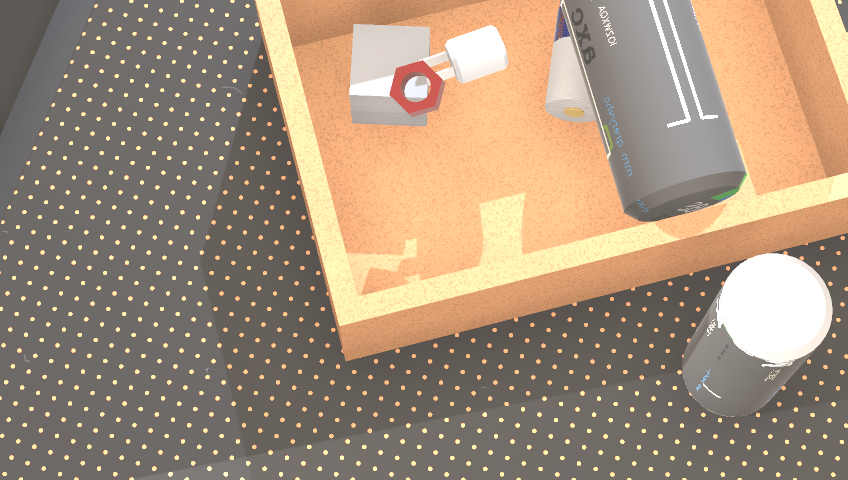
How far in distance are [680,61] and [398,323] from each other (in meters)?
0.199

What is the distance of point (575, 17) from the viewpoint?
0.919 meters

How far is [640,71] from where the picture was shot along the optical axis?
89.3cm

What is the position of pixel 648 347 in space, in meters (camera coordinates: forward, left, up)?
(0.944, -0.123, -0.059)

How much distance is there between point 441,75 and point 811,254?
0.753 ft

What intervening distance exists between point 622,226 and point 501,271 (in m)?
0.112

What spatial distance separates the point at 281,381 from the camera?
93.8cm

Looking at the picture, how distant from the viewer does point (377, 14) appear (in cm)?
98.3

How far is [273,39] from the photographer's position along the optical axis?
0.918 m

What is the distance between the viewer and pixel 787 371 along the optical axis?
0.835 m

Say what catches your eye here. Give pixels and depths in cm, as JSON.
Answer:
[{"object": "can", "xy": [756, 334], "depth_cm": 80.8}, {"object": "block", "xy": [380, 69], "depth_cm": 94.5}]

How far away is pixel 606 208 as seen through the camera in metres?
0.966

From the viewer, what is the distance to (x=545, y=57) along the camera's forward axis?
0.993 metres

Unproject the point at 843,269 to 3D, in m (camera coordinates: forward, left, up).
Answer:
(0.958, -0.233, -0.016)

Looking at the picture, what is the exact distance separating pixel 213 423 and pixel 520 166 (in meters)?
0.223

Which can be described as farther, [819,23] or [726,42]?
[726,42]

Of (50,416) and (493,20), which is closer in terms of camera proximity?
(50,416)
